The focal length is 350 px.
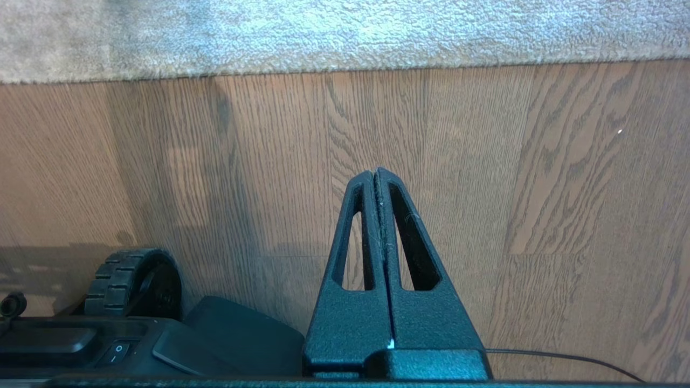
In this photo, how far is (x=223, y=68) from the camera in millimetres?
421

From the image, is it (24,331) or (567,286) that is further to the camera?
(567,286)

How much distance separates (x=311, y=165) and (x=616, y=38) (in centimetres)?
38.8

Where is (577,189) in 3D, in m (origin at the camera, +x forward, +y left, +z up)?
(0.470, -0.315, 0.010)

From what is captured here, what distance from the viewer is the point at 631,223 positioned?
0.494 m

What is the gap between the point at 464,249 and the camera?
514 millimetres

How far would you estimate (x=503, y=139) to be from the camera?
444 millimetres

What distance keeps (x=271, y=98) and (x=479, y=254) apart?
0.371 metres

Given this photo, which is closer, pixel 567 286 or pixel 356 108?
pixel 356 108

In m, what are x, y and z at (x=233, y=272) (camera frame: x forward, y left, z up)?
(0.558, 0.184, -0.122)

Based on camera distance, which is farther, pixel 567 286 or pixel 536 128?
pixel 567 286

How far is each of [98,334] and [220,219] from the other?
0.206 meters

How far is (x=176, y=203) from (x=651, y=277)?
737 millimetres

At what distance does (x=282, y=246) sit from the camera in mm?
532

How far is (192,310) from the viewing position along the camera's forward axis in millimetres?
535

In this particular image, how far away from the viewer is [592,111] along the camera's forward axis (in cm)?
42.7

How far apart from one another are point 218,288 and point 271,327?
11.2 centimetres

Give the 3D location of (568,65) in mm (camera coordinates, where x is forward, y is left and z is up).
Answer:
(406, -262, 156)

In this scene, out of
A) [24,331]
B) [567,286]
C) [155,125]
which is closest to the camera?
[24,331]

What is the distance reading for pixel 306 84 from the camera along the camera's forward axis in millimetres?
432

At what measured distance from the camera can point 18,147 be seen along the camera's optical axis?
1.587 feet

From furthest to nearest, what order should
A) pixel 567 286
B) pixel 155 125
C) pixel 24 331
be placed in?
pixel 567 286 > pixel 155 125 > pixel 24 331

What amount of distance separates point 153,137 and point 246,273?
0.802 feet
